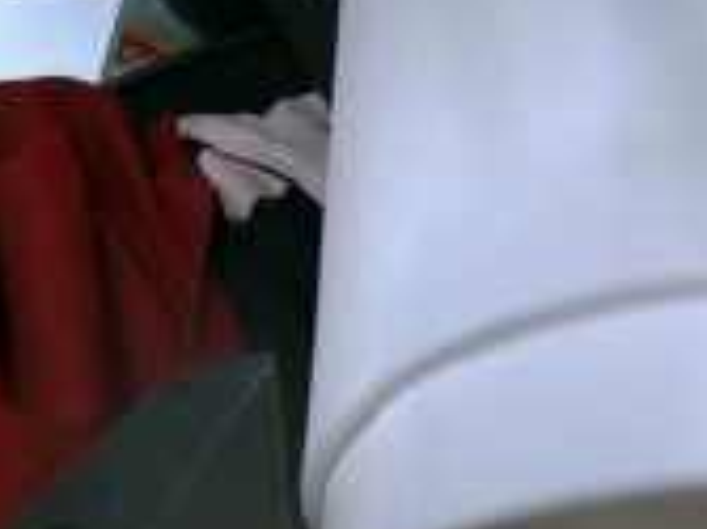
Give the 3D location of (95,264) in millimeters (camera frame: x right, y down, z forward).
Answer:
(-73, 1, 291)

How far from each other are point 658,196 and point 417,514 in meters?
0.03

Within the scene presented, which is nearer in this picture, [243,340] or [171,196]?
[243,340]

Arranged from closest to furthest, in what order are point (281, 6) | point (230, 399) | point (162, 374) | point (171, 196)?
1. point (230, 399)
2. point (281, 6)
3. point (162, 374)
4. point (171, 196)

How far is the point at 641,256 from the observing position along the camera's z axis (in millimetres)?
60

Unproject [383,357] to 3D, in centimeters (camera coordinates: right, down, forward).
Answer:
(0.2, 0.7, 7.0)

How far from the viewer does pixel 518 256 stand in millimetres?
65

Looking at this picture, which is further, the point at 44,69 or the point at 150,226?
the point at 44,69

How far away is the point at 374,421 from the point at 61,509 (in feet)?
0.08

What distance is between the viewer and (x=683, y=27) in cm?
5.9

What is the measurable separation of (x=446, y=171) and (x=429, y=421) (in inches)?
0.79

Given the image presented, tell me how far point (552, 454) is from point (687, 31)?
0.096ft

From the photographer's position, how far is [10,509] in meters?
0.23

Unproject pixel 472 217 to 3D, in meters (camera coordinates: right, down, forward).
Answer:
(0.009, -0.003, 0.069)

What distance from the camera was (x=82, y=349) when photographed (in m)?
0.26

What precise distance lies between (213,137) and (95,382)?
0.434ft

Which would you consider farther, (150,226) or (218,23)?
(218,23)

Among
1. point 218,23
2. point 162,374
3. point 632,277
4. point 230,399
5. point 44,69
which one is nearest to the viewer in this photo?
point 632,277

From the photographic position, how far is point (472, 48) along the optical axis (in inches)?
3.02

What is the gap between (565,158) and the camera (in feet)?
0.22

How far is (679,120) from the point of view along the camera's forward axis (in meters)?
0.06

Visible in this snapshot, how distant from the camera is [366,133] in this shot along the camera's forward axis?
0.08 m

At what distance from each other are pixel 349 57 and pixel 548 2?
23 mm
